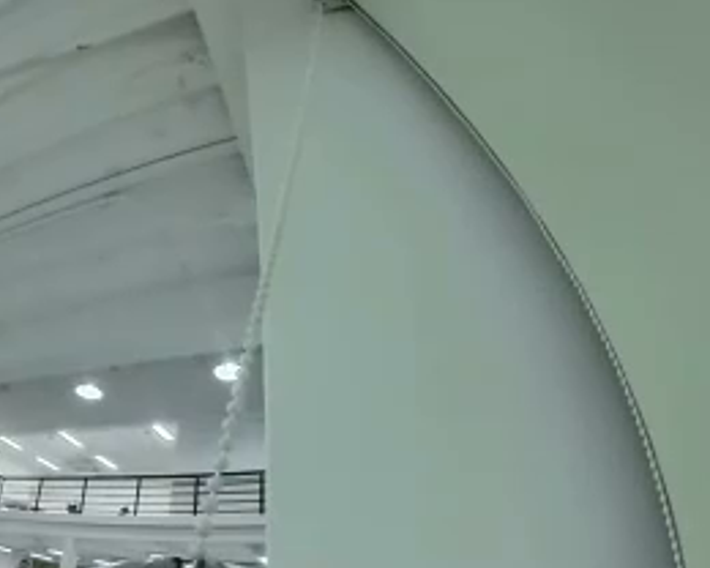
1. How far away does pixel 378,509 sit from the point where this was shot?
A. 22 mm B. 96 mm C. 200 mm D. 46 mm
C
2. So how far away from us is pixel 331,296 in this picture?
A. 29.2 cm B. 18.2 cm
A
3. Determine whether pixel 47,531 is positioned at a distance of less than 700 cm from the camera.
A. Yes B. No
A
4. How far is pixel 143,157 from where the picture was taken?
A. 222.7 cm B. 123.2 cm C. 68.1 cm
B
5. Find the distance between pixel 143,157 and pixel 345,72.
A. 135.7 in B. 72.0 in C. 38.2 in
C
